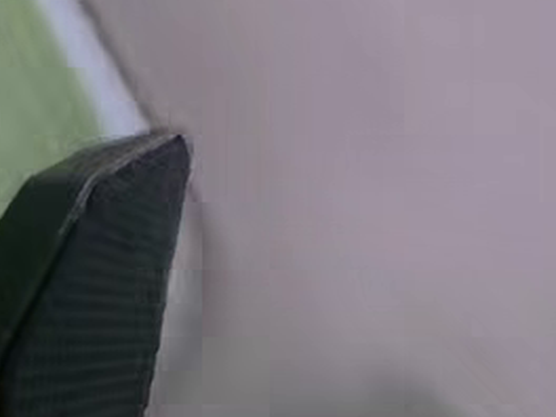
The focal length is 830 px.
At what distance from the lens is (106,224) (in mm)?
81

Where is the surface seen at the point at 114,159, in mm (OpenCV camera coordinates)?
(-16, -5, 88)

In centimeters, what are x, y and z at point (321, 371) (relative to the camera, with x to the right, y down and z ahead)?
(1.0, 3.7, 19.7)

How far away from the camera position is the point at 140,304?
91 millimetres

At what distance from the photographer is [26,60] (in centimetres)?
20.0

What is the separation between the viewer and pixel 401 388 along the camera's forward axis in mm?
204

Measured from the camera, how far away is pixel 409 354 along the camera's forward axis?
20.8 cm

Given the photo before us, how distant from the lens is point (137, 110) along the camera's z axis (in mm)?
207

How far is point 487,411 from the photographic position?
0.683 ft

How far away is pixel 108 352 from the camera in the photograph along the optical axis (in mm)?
82

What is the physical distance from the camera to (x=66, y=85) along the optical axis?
201 millimetres
